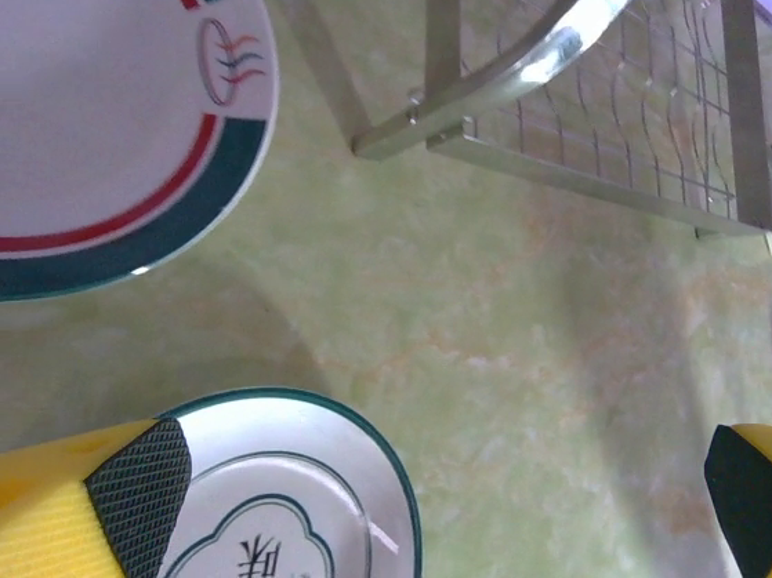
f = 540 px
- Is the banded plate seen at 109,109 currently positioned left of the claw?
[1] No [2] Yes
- 2
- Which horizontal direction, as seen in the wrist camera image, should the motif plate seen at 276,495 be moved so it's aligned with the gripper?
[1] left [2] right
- 2
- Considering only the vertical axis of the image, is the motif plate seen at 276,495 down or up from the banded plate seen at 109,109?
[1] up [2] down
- 2
